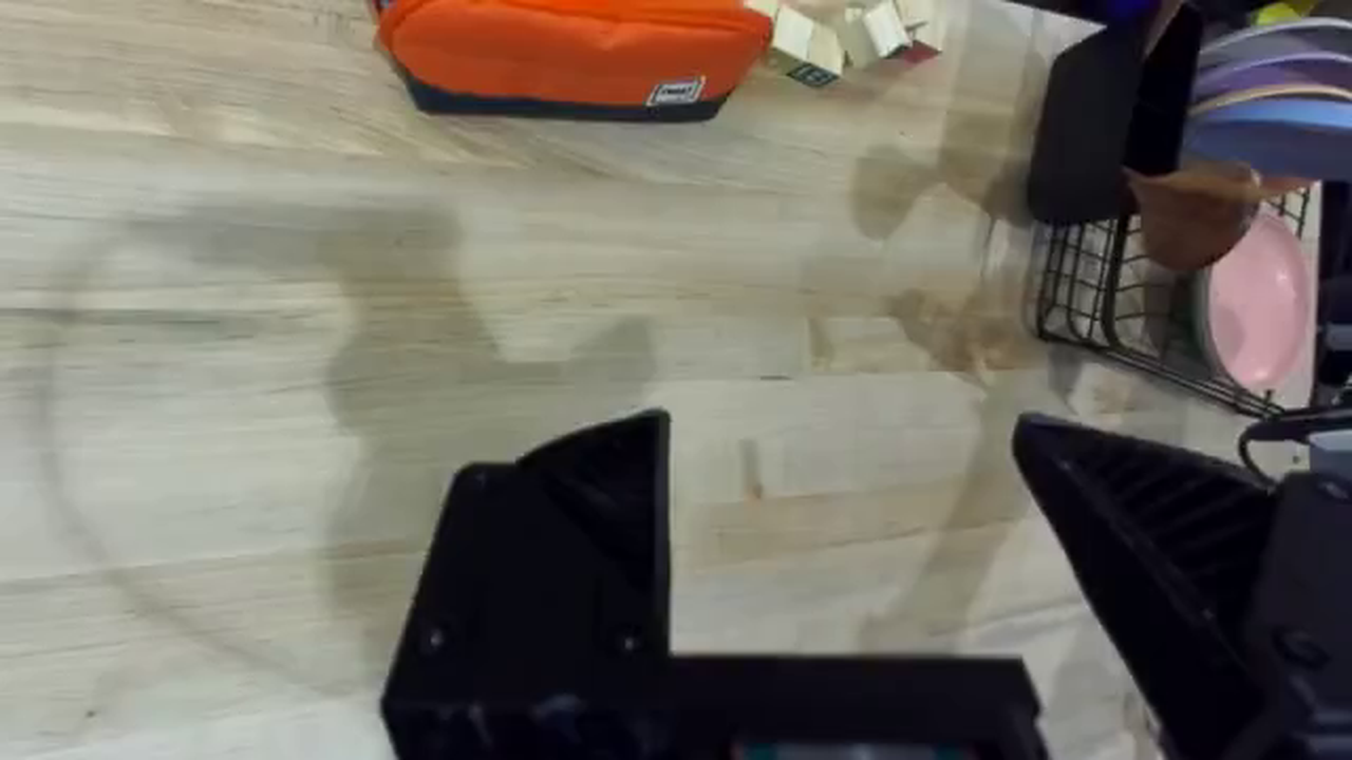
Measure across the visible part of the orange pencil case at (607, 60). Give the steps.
Physical span ≈ 21.4 cm
Endpoints: (396, 60), (755, 60)
Span in the image = 755 - 396 = 359 px
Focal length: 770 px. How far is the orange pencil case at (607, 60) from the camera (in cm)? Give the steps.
Distance from the camera = focal length · physical span / span in the image = 770 · 21.4 / 359 = 45.9 cm
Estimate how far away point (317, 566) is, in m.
0.451
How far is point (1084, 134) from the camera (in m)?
0.584
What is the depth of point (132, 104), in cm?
40.5
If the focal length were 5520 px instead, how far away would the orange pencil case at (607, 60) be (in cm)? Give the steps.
Distance from the camera = focal length · physical span / span in the image = 5520 · 21.4 / 359 = 329.0 cm
